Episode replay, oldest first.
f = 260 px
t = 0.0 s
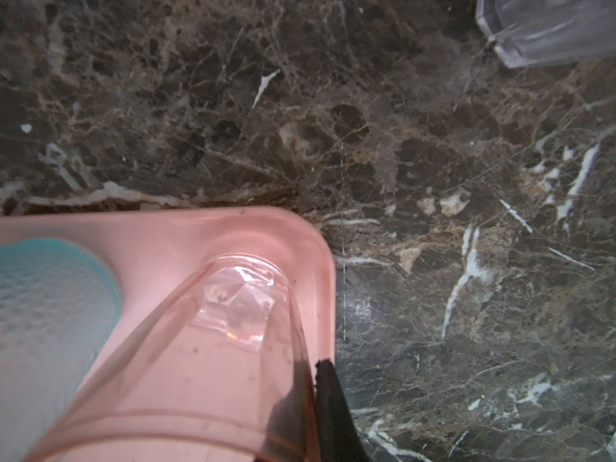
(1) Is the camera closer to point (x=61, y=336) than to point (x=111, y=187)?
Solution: yes
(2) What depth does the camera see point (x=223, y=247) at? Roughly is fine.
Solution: 13 cm
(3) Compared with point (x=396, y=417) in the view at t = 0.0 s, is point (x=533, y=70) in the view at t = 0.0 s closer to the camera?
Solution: yes
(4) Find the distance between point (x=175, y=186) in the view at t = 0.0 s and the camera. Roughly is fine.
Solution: 12 cm
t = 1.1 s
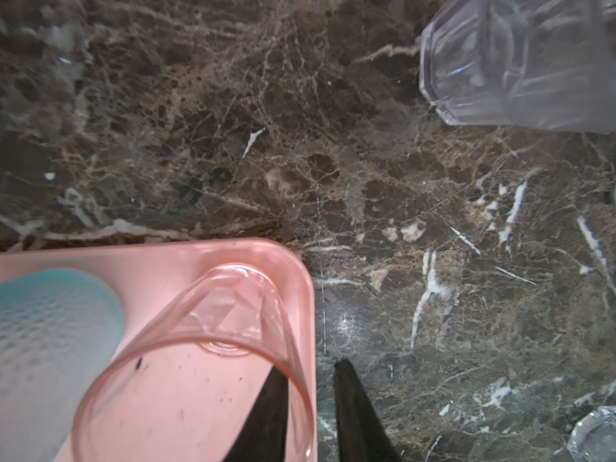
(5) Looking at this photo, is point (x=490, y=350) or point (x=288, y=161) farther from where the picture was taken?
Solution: point (x=490, y=350)
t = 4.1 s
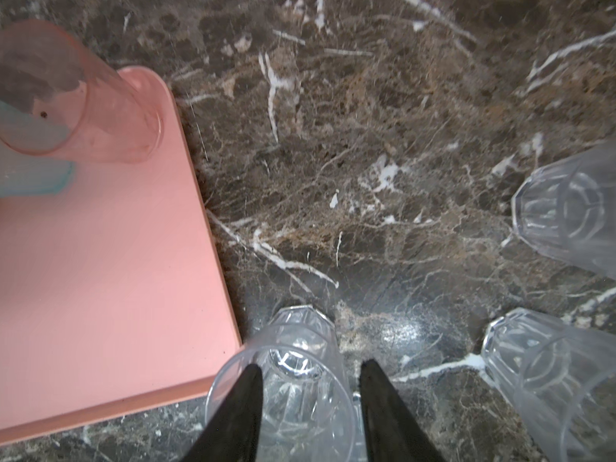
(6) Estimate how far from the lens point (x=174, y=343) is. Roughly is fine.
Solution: 24 cm
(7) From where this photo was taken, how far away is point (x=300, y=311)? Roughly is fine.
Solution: 22 cm
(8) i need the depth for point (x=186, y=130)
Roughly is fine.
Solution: 23 cm
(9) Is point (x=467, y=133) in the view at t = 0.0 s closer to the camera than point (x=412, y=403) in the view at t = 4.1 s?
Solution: yes
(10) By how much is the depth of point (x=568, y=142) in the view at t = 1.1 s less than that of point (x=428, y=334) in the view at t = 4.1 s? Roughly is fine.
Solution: 5 cm
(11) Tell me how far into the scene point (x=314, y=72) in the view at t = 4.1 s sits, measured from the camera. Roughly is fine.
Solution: 21 cm
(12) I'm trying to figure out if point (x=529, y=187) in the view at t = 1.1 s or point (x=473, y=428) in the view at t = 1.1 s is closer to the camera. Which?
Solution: point (x=529, y=187) in the view at t = 1.1 s
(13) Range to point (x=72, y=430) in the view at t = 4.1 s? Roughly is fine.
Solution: 26 cm
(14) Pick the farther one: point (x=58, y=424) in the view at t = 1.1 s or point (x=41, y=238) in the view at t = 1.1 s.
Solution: point (x=41, y=238) in the view at t = 1.1 s
